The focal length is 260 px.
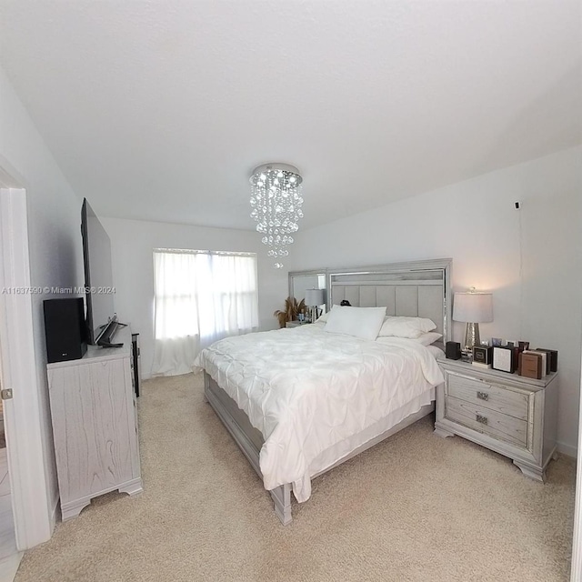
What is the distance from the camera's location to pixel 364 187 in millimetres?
2975

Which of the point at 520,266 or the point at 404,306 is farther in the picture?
the point at 404,306

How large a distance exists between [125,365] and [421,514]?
2178 millimetres

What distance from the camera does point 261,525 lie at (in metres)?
1.60

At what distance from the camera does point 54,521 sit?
1.62 meters

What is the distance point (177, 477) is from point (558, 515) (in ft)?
8.36

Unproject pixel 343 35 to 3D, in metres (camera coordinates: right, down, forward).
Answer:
(0.22, -1.08, 1.11)

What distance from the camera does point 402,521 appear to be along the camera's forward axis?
1.61 meters

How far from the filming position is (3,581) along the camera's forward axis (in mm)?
1301

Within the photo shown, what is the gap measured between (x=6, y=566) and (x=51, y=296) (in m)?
1.51

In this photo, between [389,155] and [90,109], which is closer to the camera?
[90,109]

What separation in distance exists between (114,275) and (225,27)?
3.90 meters

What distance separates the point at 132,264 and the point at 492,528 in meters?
4.82

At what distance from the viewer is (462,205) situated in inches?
112

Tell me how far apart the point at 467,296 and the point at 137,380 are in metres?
3.94

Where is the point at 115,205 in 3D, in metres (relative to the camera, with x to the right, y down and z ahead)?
(-2.25, -1.09, 3.39)

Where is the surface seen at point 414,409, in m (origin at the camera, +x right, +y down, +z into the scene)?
(1.13, 1.09, 2.42)

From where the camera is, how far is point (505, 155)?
2.24 metres

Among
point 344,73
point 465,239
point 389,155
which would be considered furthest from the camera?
point 465,239

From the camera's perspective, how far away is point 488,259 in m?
2.67

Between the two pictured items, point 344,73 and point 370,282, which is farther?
point 370,282

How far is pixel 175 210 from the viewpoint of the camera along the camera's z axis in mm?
3631

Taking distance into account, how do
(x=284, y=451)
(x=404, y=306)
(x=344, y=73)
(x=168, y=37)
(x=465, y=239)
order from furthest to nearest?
(x=404, y=306)
(x=465, y=239)
(x=284, y=451)
(x=344, y=73)
(x=168, y=37)
